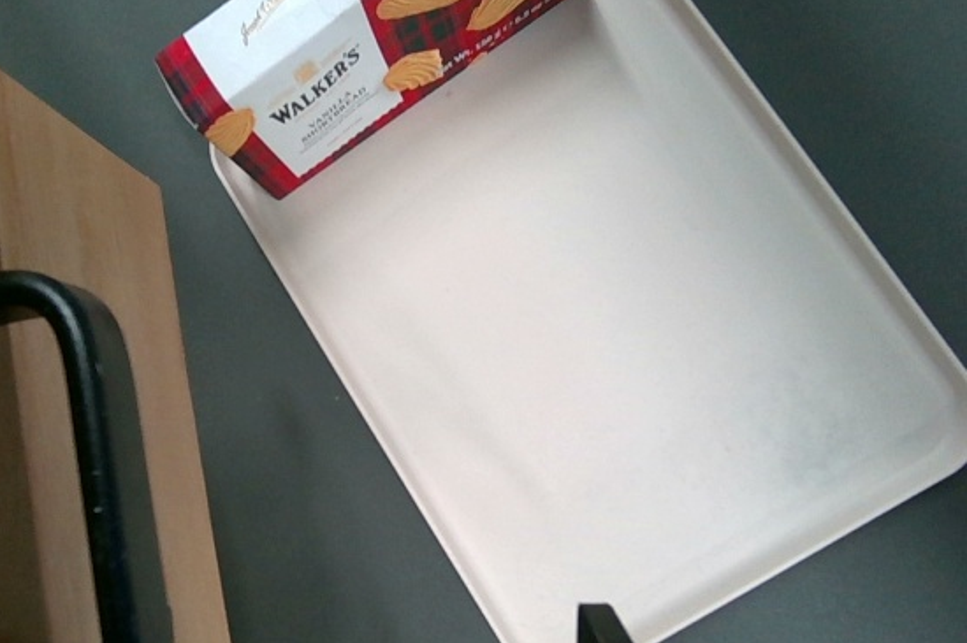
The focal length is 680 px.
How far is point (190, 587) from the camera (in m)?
0.216
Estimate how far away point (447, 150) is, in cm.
38.4
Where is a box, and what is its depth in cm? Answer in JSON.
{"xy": [324, 50], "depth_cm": 30.6}
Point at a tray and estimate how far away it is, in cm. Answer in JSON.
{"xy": [633, 357], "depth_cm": 36.4}
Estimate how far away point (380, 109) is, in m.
0.375
